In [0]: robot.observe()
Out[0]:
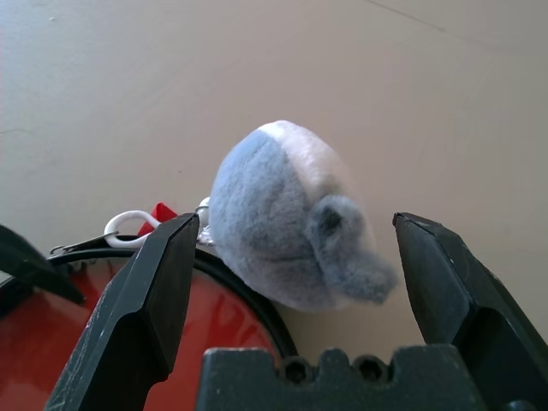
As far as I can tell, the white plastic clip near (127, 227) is 21.6 centimeters from the camera.
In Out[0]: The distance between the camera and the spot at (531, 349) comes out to 6.4 centimeters.
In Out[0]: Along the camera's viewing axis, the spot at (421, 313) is 9.9 centimeters out.
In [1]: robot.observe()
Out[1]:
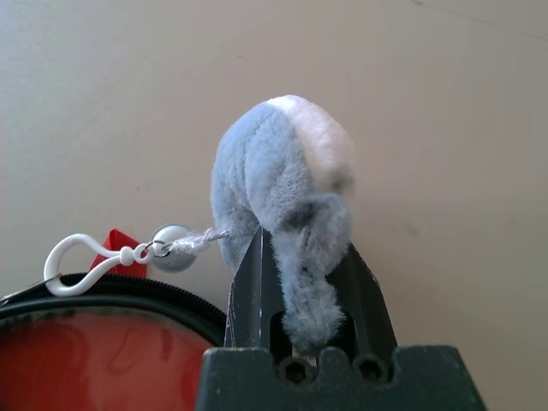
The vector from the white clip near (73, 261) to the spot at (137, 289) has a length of 5.7 centimeters.
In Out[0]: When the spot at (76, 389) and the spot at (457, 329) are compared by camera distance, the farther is the spot at (457, 329).
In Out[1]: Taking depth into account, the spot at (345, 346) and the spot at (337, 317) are 0.6 centimeters apart.
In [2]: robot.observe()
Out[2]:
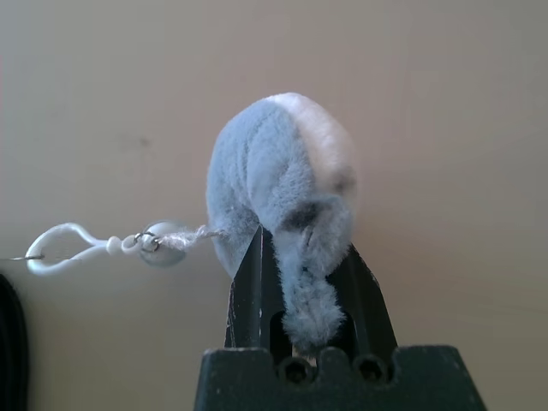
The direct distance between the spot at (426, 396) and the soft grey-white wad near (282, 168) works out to 6.1 centimeters.
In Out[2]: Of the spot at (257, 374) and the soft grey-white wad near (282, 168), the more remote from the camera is the soft grey-white wad near (282, 168).
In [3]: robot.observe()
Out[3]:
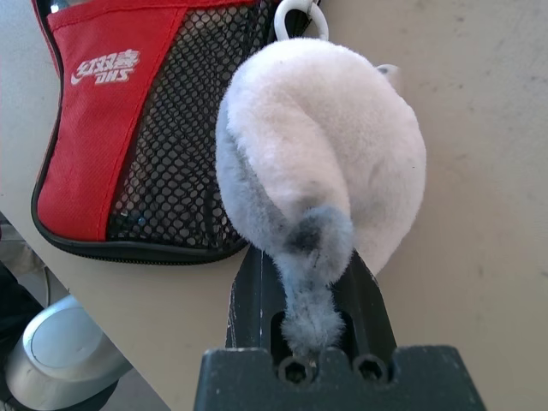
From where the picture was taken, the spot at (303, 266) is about 7.9 centimeters away.
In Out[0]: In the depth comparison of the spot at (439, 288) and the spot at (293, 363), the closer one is the spot at (293, 363).
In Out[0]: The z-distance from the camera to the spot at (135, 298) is 7.5 centimeters.
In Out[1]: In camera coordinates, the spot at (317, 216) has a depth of 8.9 centimeters.
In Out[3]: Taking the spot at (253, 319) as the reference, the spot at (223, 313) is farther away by 7.1 centimeters.
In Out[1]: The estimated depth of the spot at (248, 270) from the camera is 9.2 centimeters.
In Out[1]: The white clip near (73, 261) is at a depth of 18.8 centimeters.
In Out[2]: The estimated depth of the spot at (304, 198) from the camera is 8.7 centimeters.
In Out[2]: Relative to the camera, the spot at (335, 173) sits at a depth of 8.9 centimeters.
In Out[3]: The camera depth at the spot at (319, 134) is 8.3 centimeters.
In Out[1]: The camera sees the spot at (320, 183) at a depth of 8.8 centimeters.
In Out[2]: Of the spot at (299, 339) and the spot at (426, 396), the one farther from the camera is the spot at (299, 339).
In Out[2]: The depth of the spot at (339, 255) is 8.8 centimeters.
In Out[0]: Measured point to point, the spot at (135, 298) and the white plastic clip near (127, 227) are 15.3 centimeters apart.
